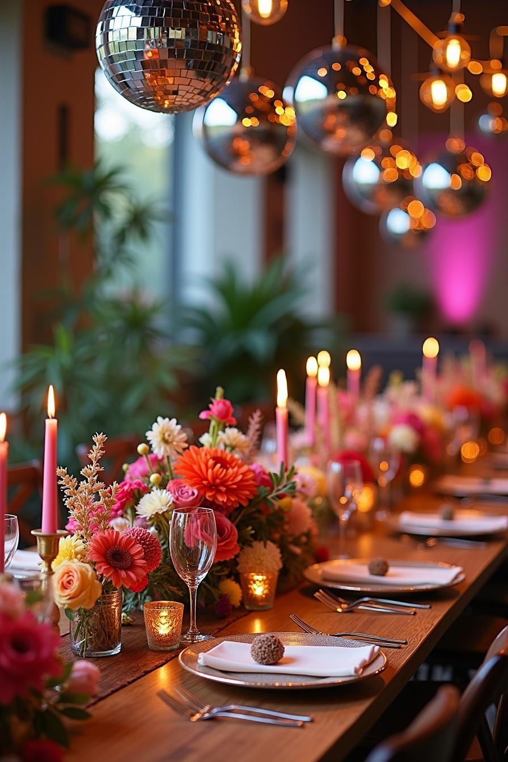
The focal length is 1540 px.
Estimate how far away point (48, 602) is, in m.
2.005
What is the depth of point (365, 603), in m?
2.398
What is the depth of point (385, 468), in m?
3.197
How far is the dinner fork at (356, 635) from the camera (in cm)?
221.5
